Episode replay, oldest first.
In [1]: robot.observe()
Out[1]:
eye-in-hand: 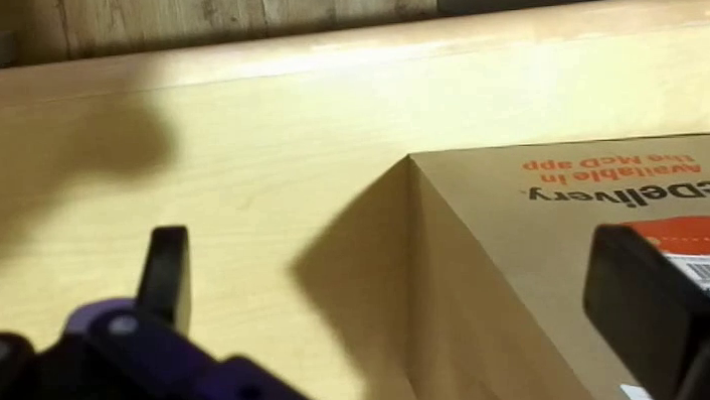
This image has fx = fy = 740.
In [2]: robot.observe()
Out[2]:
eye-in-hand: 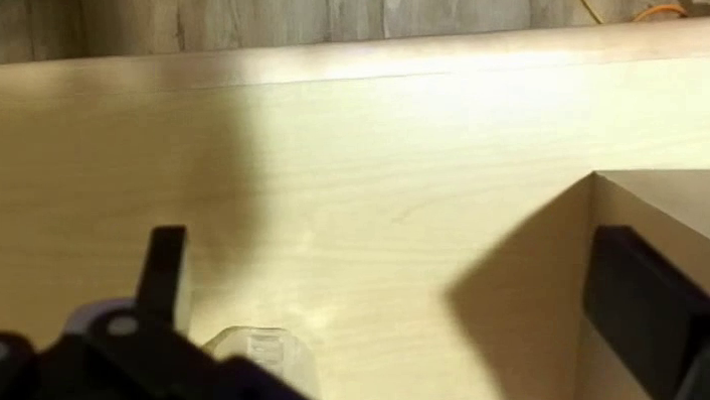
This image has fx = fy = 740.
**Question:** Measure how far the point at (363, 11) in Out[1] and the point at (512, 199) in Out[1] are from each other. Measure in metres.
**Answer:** 0.888

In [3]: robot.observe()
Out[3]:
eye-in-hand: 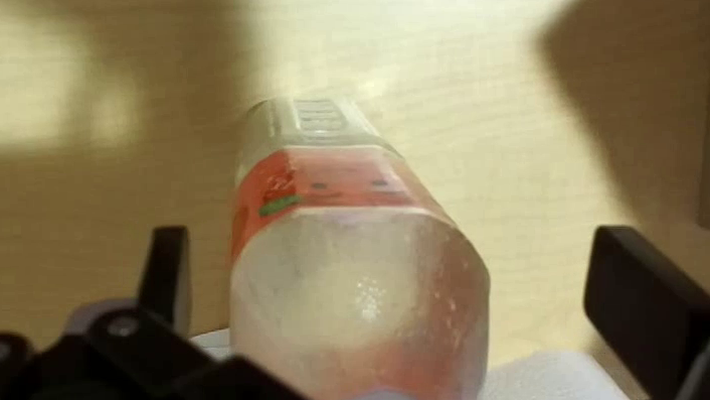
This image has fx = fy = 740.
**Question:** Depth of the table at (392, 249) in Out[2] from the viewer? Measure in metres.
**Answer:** 0.559

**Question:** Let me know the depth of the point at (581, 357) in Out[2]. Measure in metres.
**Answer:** 0.590

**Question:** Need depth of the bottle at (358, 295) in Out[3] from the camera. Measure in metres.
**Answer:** 0.205

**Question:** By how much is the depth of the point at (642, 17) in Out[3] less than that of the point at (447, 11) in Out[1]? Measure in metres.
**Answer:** 0.826

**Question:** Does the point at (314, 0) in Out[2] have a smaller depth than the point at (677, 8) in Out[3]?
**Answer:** nope

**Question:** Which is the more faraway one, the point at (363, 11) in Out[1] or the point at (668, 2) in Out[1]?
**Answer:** point at (363, 11) in Out[1]

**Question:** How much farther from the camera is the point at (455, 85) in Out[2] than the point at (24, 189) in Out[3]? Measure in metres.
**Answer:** 0.107

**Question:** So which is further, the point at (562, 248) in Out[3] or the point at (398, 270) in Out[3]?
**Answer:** point at (562, 248) in Out[3]

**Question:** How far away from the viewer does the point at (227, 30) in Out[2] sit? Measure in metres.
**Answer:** 1.253

